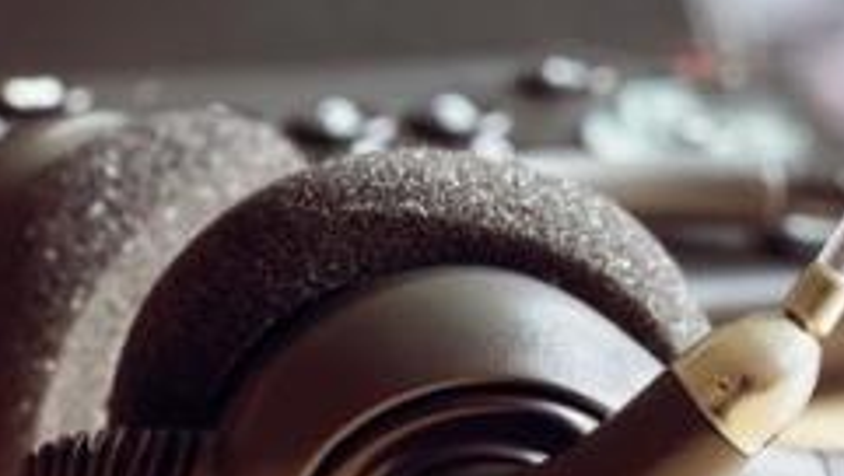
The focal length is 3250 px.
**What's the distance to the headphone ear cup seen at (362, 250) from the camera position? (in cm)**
~36.0 cm

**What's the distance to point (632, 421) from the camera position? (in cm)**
~35.0 cm

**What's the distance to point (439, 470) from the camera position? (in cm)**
~35.2 cm

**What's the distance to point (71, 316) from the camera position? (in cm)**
~40.5 cm

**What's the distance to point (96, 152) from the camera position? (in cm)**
~41.7 cm

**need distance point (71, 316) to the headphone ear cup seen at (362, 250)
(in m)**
~0.060 m

